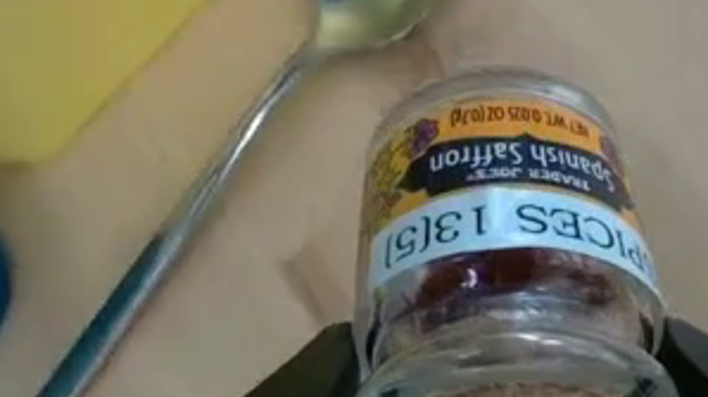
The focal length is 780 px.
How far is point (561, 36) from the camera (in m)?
0.179
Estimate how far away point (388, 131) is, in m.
0.116
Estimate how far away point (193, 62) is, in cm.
21.4
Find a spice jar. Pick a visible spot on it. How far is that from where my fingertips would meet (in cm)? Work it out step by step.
Where the fingertips would meet: pixel (521, 367), depth: about 10.9 cm
Spice jar: pixel (509, 298), depth: about 8.7 cm
Forward = object depth - fingertip depth = 8.7 - 10.9 = -2.2 cm
Right of the fingertips: about -0.3 cm
Down from the fingertips: about -1.1 cm
Distance = sqrt(forward^2 + right^2 + down^2) = sqrt((-2.2)^2 + (-0.3)^2 + (-1.1)^2) = 2.5 cm
